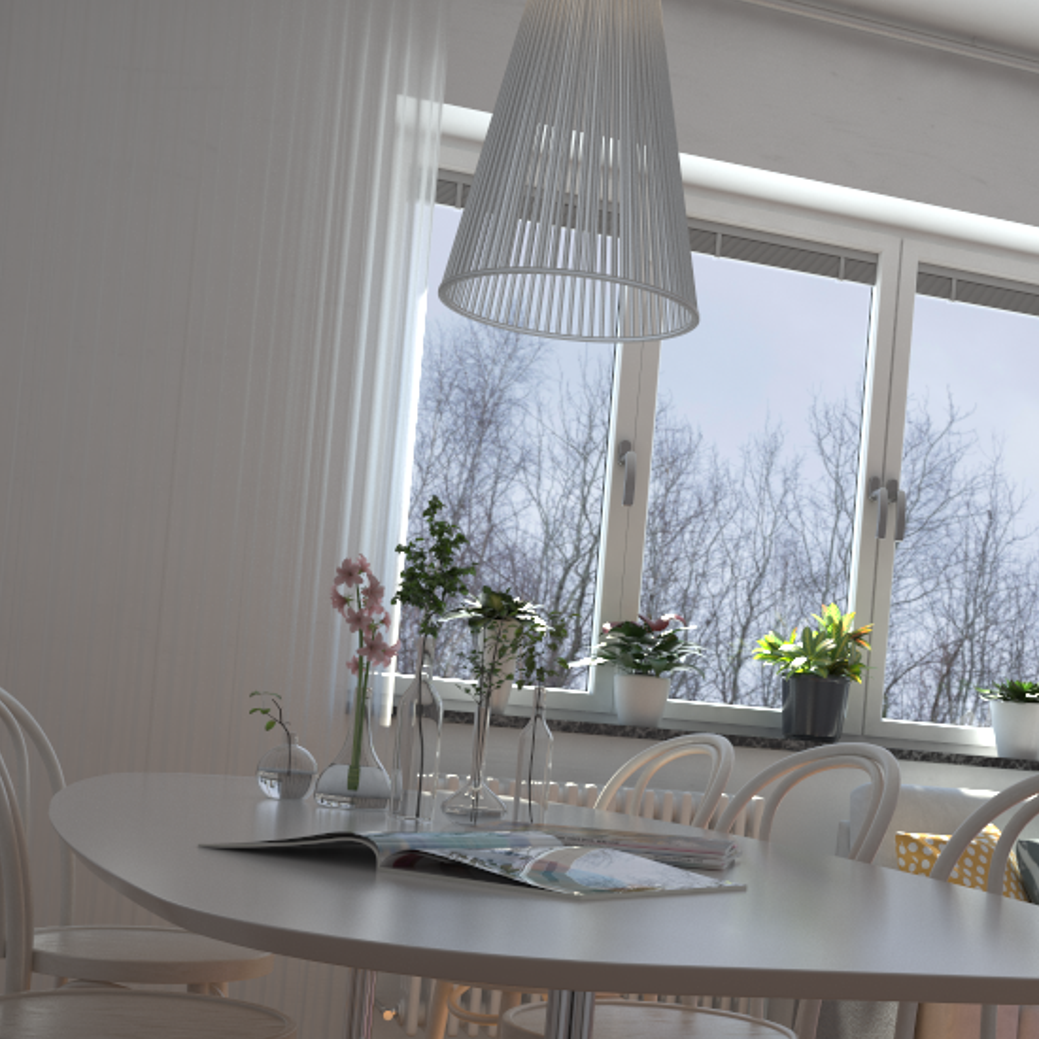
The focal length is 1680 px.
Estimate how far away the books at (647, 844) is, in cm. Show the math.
Edges: (481, 830), (738, 858)
Real span ≈ 27.8 cm
Apparent span = √((738 − 481)² + (858 − 830)²) = 259 px
Depth = focal length × real span / apparent span = 1680 × 27.8 / 259 = 180.3 cm
